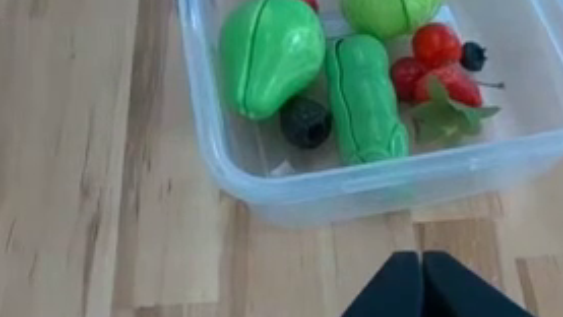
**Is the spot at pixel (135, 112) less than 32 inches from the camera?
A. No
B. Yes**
B

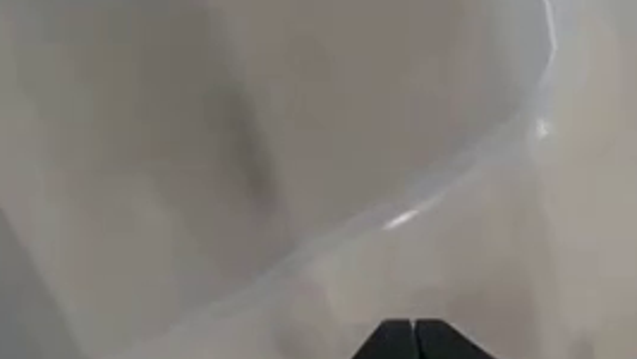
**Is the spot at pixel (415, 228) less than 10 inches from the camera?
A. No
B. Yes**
B

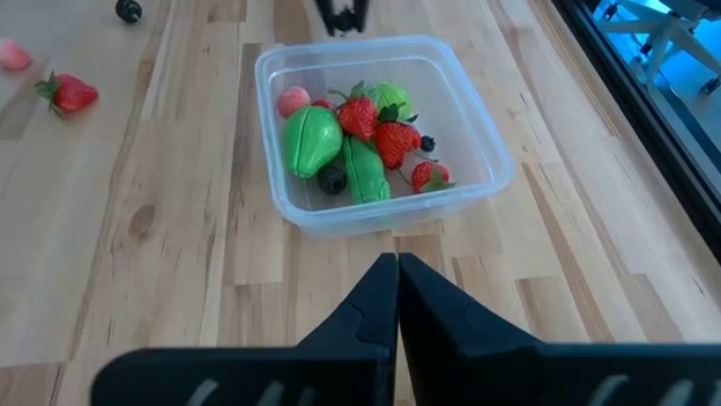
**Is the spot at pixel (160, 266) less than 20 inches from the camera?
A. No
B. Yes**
B

